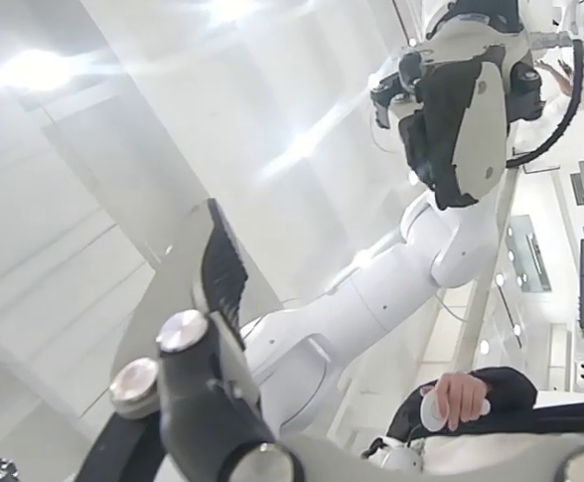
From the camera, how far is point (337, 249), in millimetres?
Roughly 6053 millimetres.
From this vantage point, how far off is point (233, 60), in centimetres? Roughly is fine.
527 centimetres.
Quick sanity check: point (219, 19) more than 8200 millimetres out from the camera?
no
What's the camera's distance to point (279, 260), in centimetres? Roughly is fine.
562 centimetres, roughly.
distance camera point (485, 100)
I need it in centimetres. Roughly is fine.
The depth is 15 centimetres.
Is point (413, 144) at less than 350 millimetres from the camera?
yes
